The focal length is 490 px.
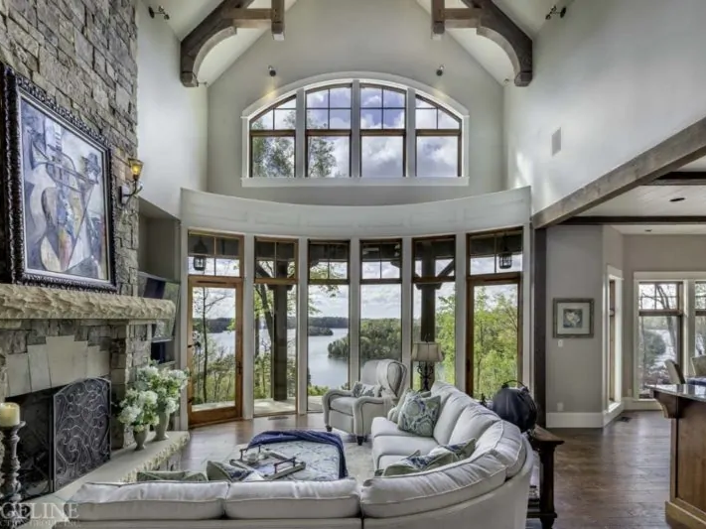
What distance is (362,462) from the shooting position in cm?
513

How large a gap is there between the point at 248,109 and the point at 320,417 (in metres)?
5.09

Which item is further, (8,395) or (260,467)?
(260,467)

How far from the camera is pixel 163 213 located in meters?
6.48

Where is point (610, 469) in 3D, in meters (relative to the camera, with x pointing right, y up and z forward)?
(2.57, -2.06, 4.92)

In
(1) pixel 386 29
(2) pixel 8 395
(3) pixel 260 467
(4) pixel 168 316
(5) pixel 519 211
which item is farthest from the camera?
(1) pixel 386 29

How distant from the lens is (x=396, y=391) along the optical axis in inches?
241

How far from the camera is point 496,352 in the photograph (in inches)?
288

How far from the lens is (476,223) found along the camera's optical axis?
291 inches

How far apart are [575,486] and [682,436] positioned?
1038 millimetres

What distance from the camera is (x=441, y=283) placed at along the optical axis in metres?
7.74

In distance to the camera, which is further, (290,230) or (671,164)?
(290,230)

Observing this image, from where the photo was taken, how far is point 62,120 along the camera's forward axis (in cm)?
356

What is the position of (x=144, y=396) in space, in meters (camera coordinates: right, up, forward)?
(-1.92, -1.22, 4.51)

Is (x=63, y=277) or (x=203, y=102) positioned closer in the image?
(x=63, y=277)

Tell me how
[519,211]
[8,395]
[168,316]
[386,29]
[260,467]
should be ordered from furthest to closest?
[386,29] → [519,211] → [168,316] → [260,467] → [8,395]

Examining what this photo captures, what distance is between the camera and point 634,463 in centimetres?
513

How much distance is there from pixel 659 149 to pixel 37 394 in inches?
193

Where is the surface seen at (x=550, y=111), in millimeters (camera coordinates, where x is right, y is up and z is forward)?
(2477, 1918, 6157)

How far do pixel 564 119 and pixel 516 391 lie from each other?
3.59 meters

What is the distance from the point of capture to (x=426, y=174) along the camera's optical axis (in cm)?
819

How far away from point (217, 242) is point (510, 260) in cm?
433

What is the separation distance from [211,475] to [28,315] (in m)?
1.47
